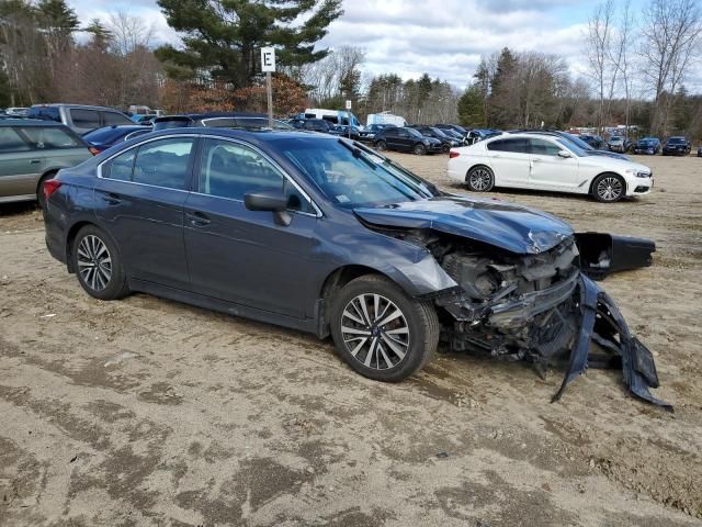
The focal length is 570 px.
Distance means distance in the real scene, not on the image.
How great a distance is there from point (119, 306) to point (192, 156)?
168cm

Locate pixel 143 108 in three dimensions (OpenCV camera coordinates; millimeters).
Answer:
(-16055, -11988, 43781)

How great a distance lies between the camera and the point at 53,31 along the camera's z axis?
6275cm

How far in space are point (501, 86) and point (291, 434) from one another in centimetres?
7218

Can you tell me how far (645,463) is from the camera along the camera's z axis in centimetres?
304

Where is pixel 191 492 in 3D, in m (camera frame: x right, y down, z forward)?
(-0.77, 1.11, 2.74)

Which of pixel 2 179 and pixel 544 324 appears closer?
pixel 544 324

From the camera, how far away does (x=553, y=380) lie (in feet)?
13.0

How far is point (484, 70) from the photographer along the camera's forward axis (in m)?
78.7

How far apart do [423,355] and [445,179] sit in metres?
14.7

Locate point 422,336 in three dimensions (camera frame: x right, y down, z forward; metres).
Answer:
(0.46, 0.46, 3.60)

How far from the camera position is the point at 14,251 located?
752 cm

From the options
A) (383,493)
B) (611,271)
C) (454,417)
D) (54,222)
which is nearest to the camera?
(383,493)

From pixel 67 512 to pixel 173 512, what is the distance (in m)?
0.48

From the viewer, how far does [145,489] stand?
2.76 meters

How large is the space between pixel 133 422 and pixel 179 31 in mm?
36426

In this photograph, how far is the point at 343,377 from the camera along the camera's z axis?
3.94 meters

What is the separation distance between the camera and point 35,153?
386 inches

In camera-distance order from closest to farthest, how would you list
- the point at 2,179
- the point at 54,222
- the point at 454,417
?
the point at 454,417
the point at 54,222
the point at 2,179

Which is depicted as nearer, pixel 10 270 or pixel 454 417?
pixel 454 417

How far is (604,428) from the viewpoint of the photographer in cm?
337

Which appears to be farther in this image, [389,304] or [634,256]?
[634,256]

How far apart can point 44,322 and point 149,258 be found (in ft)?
3.66
